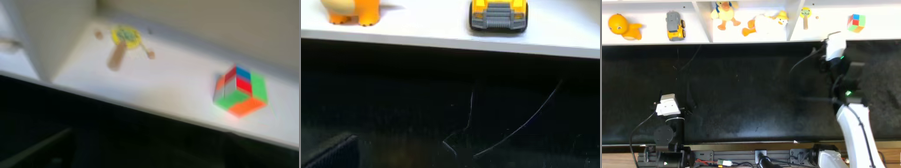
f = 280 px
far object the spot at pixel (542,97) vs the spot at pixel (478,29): the spot at pixel (542,97)
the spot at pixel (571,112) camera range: 0.324 meters
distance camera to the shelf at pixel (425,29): 0.324 meters
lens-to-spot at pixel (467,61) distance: 0.429 meters
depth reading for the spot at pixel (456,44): 0.304 meters
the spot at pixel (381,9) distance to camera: 0.386 meters
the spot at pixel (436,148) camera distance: 0.301 meters
